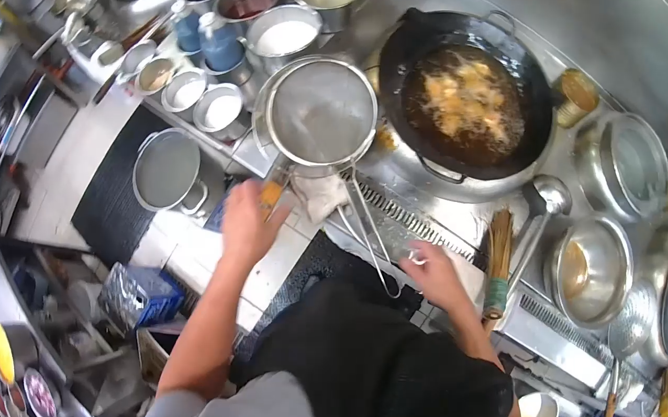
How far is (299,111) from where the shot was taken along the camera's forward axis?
27.68 inches

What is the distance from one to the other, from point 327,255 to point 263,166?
83.1cm

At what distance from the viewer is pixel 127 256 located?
4.974 feet

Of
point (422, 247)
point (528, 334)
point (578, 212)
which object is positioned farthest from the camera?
point (578, 212)

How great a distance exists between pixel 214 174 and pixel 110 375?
1.090m

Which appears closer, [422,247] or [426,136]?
[422,247]

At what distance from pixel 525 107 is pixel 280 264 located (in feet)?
3.953

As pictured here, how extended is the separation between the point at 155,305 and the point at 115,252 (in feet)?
2.072

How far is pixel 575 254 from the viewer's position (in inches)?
29.39

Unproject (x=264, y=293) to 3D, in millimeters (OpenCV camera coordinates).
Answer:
(-333, 397, 1457)

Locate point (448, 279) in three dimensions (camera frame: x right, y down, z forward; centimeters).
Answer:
(18.8, 11.6, 49.9)

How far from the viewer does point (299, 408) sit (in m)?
0.216

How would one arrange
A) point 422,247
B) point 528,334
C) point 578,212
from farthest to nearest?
1. point 578,212
2. point 528,334
3. point 422,247

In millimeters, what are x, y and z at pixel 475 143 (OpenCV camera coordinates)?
(319, -151, 675)

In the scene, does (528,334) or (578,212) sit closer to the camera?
(528,334)

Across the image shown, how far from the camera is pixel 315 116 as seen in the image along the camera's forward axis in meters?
0.705

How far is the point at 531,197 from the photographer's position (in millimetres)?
799

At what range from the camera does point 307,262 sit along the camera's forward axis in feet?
4.868

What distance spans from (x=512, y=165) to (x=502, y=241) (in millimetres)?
183

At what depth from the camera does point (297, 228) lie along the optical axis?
148.6 cm

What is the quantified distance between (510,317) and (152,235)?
164.8 cm

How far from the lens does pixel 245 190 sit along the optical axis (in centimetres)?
49.5

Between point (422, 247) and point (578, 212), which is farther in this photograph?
point (578, 212)
